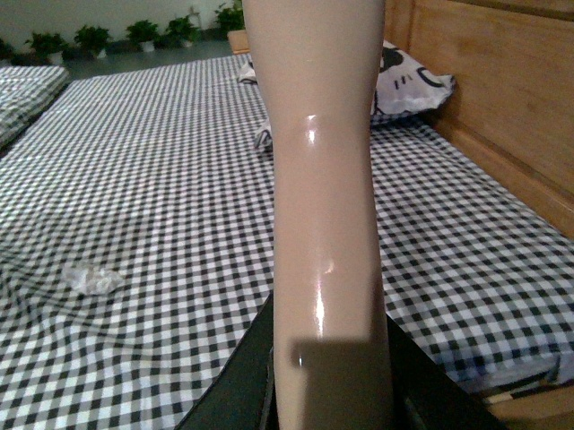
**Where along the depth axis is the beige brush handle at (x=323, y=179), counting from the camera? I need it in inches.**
The camera is 3.2 inches from the beige brush handle at (x=323, y=179).

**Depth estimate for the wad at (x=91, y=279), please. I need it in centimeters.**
Close to 52.1 centimeters.

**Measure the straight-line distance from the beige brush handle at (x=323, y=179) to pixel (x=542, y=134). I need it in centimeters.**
65.8 centimeters or so.

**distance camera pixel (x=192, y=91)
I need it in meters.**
Estimated at 1.263 meters.

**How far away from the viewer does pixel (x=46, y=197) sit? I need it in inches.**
Roughly 28.8 inches.

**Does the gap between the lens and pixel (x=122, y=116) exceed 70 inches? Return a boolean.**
false

